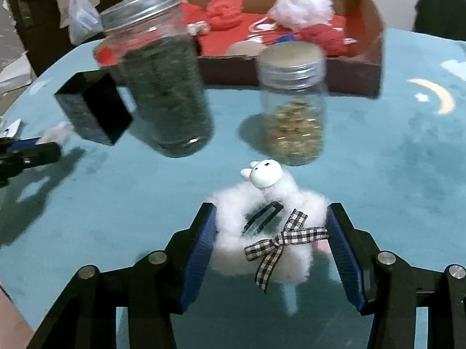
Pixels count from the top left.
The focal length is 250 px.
<question>longest dimension the smaller jar located at (291, 69)
Don't use digits.</question>
<answer>nine centimetres</answer>
<question>Tell me the width of the smaller jar located at (291, 69) in the real world. Don't use digits.</question>
<answer>four centimetres</answer>
<question>Checking: how far is the smaller jar located at (291, 69) from my camera right now? Don't use digits.</question>
<answer>thirteen centimetres</answer>
